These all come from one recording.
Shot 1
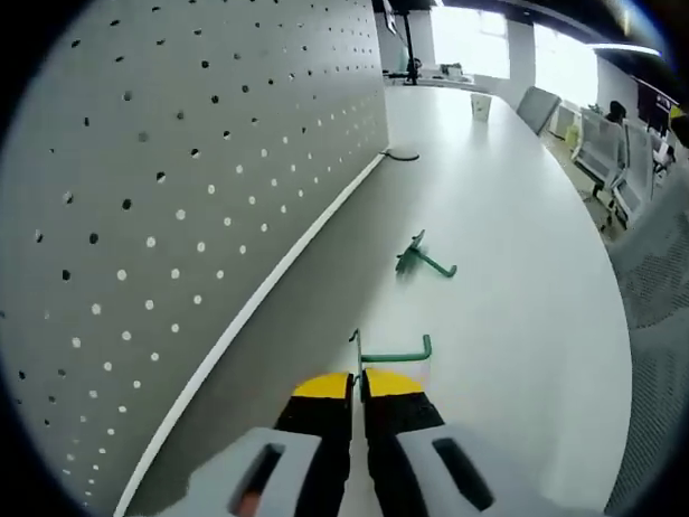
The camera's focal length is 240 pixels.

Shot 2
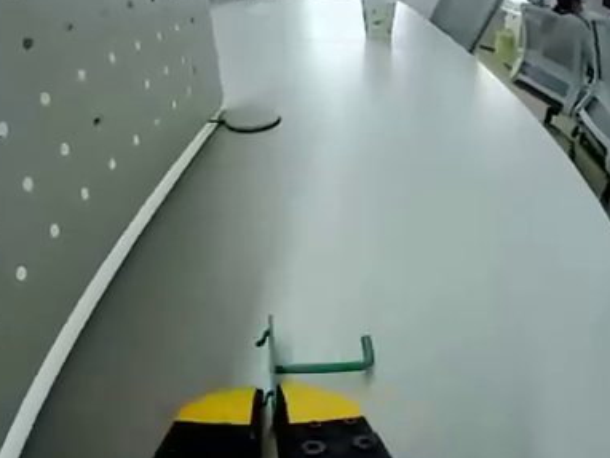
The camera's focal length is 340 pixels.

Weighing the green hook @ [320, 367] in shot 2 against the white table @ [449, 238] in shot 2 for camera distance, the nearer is the green hook.
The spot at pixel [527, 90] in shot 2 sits 166.8 centimeters from the camera.
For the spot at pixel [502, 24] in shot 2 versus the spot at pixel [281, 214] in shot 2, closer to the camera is the spot at pixel [281, 214] in shot 2.
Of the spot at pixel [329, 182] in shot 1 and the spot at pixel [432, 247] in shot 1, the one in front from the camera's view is the spot at pixel [432, 247] in shot 1.
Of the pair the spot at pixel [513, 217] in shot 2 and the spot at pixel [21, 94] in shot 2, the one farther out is the spot at pixel [513, 217] in shot 2.
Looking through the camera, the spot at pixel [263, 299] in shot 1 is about 19.1 centimeters away.
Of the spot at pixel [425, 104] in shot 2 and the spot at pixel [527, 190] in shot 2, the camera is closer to the spot at pixel [527, 190] in shot 2.
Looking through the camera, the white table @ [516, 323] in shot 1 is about 13.6 centimeters away.
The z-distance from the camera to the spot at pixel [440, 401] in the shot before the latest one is 11.5 centimeters.
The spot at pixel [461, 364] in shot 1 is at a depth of 12.8 centimeters.
